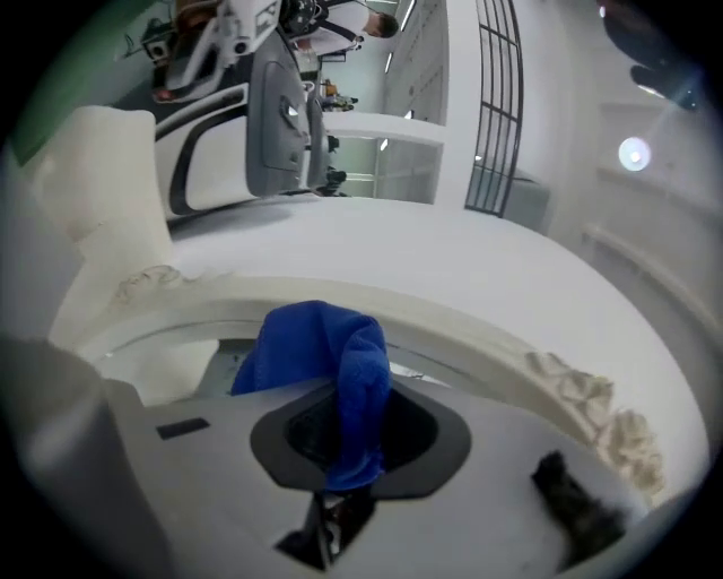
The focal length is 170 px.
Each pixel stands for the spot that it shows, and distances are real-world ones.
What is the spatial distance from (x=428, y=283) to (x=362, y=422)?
0.200 m

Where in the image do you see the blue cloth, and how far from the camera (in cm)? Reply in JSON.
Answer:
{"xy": [328, 363], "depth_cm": 10.6}

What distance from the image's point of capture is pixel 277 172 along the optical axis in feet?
1.638

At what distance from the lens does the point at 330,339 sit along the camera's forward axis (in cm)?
10.8

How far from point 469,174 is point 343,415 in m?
2.751

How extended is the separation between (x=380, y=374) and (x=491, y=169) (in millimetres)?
3255

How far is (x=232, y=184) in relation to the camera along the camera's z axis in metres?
0.438

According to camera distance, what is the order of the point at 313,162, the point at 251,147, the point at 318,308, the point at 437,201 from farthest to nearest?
the point at 437,201 > the point at 313,162 > the point at 251,147 > the point at 318,308

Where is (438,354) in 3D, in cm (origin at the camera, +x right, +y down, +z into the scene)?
(6.9, 6.1, 14.5)

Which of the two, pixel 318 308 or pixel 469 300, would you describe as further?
pixel 469 300

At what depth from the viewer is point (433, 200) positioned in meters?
2.047

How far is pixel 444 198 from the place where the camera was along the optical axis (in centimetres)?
199.5

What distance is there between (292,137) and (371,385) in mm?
838

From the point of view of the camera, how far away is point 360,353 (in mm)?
90

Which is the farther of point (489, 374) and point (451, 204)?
point (451, 204)

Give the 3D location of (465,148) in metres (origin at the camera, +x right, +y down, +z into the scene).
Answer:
(1.304, -1.793, 1.626)

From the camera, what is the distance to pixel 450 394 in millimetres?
73

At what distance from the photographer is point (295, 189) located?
66.5cm
